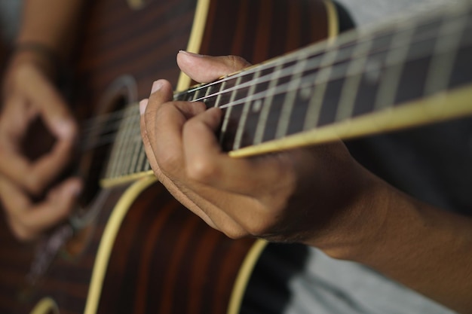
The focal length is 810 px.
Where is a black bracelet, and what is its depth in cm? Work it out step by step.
Pixel: (52, 58)
Endpoints: (19, 41), (72, 81)
Apparent size = √((72 − 19)² + (81 − 41)²) = 66 px
Physical size ≈ 6.3 cm
Distance = focal length × physical size / apparent size = 810 × 6.3 / 66 = 77.3 cm
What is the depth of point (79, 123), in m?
0.726
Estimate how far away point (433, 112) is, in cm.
32.7
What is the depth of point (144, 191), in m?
0.559
